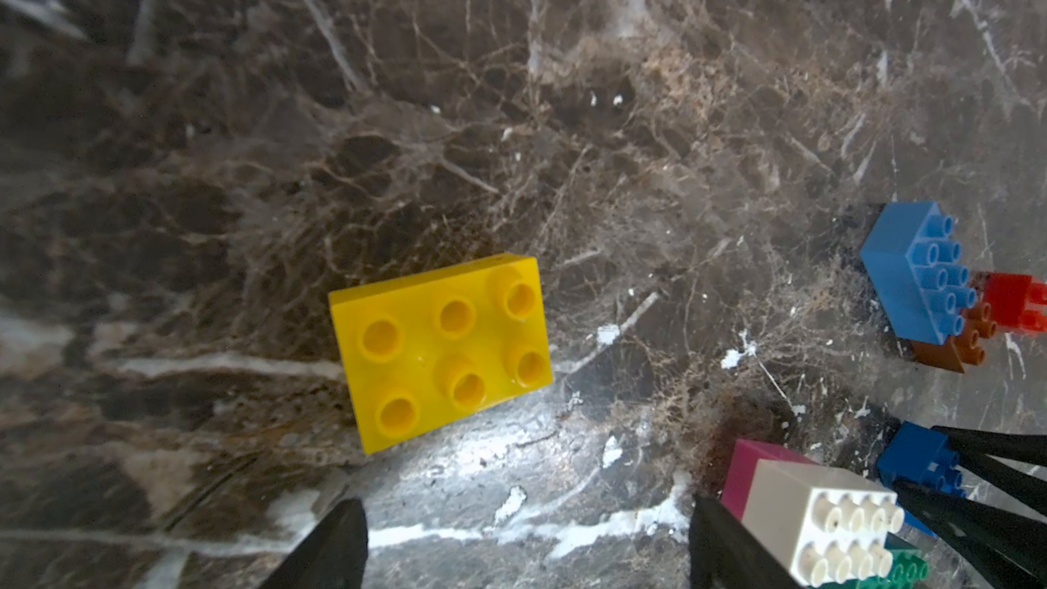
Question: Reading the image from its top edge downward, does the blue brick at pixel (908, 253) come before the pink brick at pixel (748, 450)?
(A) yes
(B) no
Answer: A

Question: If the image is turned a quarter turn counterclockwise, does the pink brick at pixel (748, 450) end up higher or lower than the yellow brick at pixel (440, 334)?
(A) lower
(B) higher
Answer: B

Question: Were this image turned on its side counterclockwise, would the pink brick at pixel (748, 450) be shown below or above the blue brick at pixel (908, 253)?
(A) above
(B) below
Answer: B

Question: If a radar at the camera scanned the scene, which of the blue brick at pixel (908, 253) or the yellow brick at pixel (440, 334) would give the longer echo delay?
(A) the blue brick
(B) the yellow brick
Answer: A

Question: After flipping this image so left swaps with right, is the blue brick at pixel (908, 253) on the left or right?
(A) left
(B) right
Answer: A

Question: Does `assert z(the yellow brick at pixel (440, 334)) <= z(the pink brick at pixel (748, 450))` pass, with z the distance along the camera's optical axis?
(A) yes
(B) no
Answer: A

